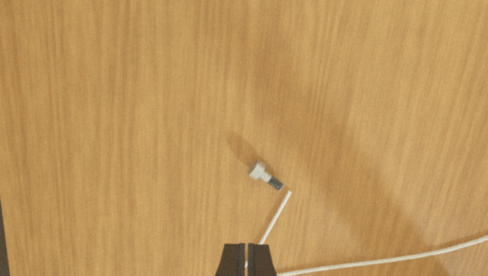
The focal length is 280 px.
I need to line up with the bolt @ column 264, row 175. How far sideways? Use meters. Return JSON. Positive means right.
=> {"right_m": 0.013}
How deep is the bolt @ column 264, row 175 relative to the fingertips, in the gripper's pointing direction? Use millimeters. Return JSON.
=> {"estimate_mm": 120}
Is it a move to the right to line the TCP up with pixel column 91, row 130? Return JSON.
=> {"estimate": false}
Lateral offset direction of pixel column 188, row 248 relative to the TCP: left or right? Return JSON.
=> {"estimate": "left"}
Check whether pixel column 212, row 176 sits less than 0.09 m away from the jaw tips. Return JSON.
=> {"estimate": false}
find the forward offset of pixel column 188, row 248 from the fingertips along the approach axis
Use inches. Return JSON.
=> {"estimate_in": 5.2}
